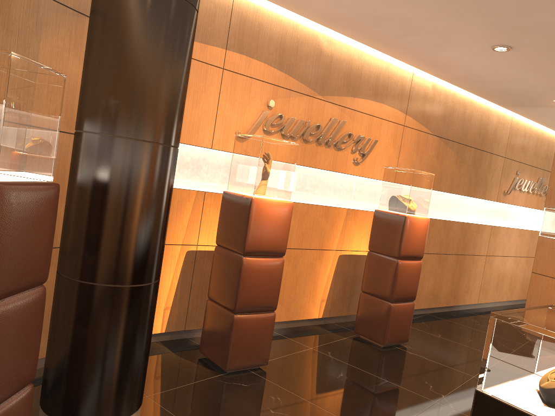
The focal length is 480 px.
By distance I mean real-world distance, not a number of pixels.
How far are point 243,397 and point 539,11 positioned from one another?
381 cm

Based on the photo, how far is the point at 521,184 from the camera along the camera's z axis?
839cm

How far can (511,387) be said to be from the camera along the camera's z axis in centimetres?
213

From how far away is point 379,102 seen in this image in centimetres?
585

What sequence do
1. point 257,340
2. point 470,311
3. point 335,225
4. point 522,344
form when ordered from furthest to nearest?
point 470,311 → point 335,225 → point 257,340 → point 522,344

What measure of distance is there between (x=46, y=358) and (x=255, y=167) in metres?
2.02

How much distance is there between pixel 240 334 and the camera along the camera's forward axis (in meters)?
3.98

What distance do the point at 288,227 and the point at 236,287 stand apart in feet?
2.24

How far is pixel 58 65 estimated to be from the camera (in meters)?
3.25

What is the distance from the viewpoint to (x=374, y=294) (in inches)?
215

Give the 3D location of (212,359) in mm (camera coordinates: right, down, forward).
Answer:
(-560, 1304, 4122)

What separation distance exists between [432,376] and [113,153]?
12.2ft

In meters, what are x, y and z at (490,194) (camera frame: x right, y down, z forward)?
(3.49, -0.22, 7.87)

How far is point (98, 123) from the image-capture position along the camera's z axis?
266 centimetres

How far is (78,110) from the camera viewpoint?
2.79 meters

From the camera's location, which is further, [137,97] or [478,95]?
[478,95]

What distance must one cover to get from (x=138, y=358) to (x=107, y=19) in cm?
197

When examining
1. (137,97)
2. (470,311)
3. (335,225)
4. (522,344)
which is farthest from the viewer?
(470,311)

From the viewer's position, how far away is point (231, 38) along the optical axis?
14.6 ft

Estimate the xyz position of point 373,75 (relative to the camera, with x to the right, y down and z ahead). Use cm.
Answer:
(114, -157, 571)

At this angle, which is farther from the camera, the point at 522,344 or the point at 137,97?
the point at 137,97

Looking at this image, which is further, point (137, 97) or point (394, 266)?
point (394, 266)

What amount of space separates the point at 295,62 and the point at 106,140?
2797mm
